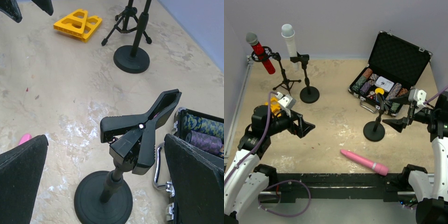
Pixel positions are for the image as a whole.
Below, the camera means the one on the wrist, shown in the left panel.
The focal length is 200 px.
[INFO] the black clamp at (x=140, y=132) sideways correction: 28 millimetres right
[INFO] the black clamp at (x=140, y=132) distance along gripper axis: 16 millimetres
